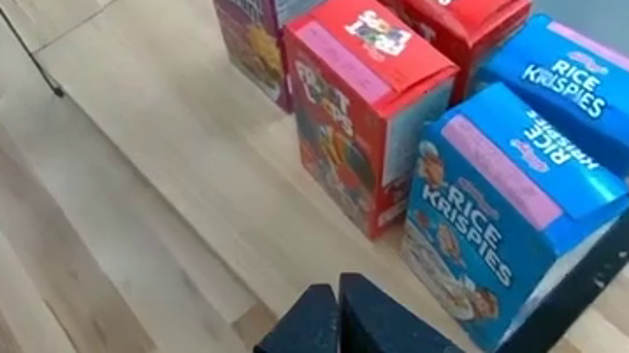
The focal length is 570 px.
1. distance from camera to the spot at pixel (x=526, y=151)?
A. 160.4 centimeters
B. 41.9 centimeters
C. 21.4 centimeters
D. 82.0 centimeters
C
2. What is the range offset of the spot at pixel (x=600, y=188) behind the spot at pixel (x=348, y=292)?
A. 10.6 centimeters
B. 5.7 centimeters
A
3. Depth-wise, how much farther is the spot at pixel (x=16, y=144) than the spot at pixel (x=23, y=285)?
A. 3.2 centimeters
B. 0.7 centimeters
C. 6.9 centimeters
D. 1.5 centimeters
C
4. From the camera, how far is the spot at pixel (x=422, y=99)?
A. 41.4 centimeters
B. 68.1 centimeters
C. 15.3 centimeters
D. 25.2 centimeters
D
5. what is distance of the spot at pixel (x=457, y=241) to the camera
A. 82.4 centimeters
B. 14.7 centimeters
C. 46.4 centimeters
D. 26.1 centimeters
D
